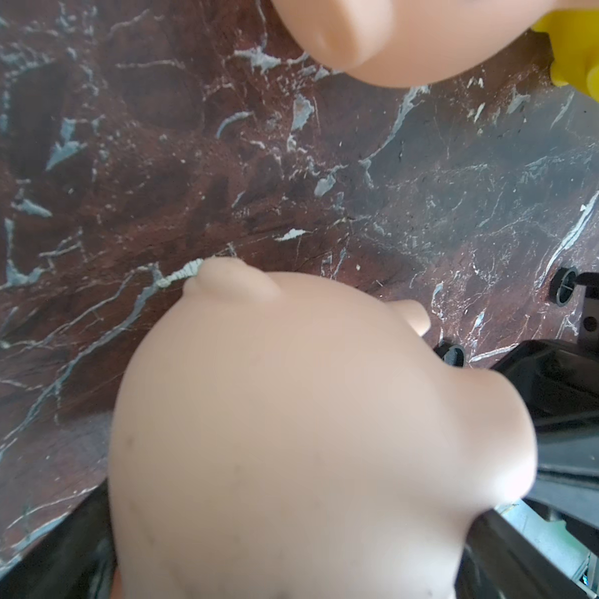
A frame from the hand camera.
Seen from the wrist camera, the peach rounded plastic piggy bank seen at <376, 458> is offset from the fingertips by 1.9 cm right.
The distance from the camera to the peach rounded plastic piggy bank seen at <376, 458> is 6.7 cm.
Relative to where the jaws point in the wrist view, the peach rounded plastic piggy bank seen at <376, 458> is 3.1 cm up.
